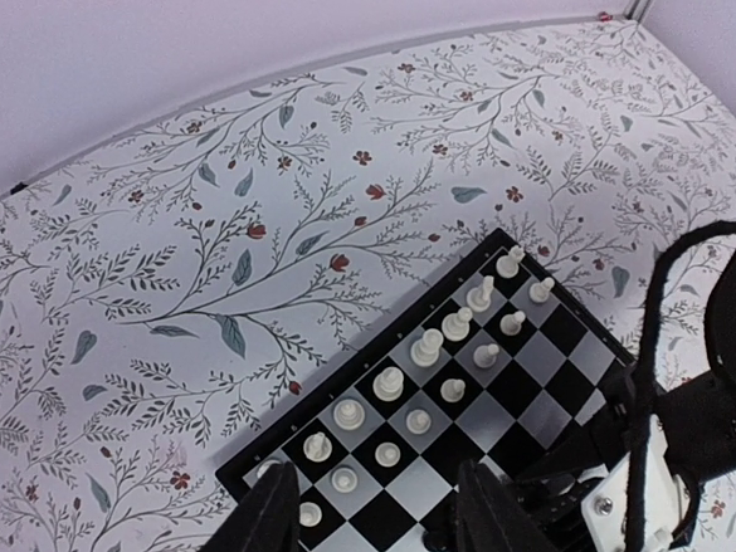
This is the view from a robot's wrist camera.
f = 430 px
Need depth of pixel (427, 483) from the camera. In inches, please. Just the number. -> 9.9
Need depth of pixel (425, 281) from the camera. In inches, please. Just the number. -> 13.0
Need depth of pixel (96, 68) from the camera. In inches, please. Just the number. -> 12.9
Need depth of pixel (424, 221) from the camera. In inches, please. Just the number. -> 13.9
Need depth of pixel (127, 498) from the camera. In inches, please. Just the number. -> 9.7
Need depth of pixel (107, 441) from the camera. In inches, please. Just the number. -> 10.4
